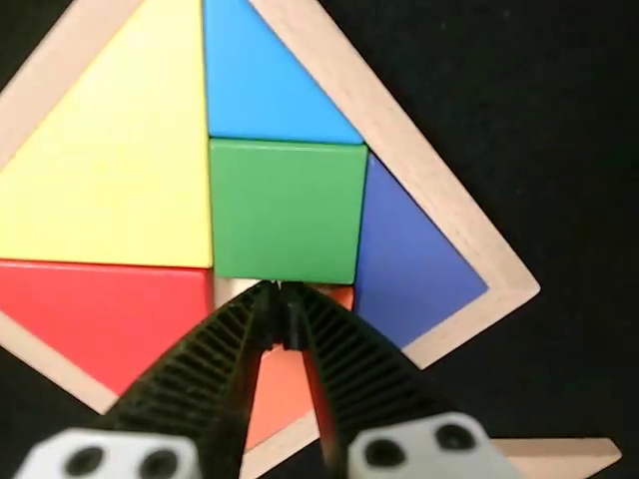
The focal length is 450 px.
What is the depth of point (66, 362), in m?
0.131
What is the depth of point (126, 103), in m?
0.103
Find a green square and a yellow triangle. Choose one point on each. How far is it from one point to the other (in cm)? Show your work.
Green square: at (287, 199), depth ≈ 11.2 cm
Yellow triangle: at (105, 185), depth ≈ 11.0 cm
Gap in the image plane ≈ 4.4 cm
Depth gap = 11.2 − 11.0 = 0.2 cm
Straight-line distance = √(gap in the image plane² + depth gap²) = √(4.4² + 0.2²) = 4.4 cm
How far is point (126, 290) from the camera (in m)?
0.121
